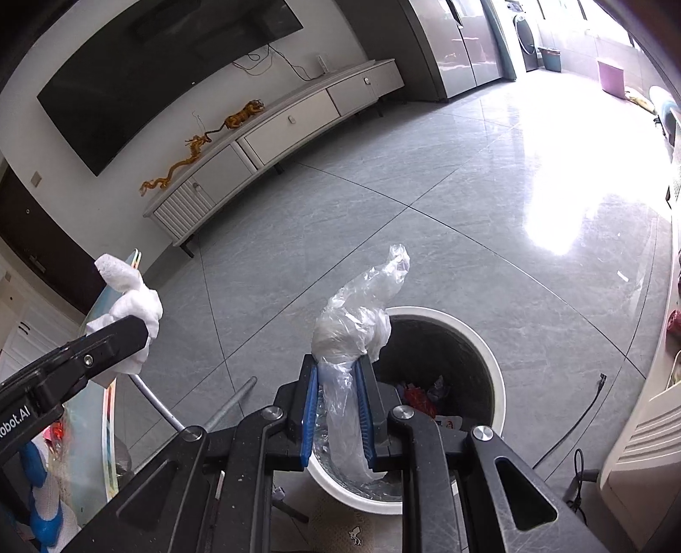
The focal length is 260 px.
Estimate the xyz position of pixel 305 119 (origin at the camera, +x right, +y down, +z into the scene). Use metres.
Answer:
(-0.196, -0.925, 1.338)

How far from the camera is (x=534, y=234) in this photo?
60.2 cm

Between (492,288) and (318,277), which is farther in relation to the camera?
(318,277)

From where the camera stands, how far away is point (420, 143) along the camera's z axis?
1.130 meters

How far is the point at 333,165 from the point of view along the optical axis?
1.301 m

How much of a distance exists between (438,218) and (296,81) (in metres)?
1.440

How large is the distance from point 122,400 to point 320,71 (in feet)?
7.782

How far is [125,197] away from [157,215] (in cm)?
38.3

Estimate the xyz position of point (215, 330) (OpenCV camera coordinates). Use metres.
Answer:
(-0.470, 0.196, 0.894)

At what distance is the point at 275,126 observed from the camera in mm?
1274

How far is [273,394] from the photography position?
2.076 ft

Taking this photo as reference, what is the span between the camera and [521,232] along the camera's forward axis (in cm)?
62.7

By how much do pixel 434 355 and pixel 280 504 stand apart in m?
0.429

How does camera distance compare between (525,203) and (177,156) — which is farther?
(177,156)

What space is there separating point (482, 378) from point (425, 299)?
0.378 metres

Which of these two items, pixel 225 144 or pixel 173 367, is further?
pixel 225 144

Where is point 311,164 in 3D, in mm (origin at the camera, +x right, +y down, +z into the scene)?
(-166, -658, 1432)

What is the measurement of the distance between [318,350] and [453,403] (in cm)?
36.0

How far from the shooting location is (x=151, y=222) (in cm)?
137.2

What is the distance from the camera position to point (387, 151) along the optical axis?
1.189 metres

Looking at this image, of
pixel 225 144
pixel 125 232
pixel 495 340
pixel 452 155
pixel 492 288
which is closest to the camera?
pixel 495 340

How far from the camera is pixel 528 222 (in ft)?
2.075

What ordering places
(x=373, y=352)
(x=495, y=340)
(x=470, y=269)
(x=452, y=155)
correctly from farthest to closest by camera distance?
(x=452, y=155)
(x=470, y=269)
(x=495, y=340)
(x=373, y=352)
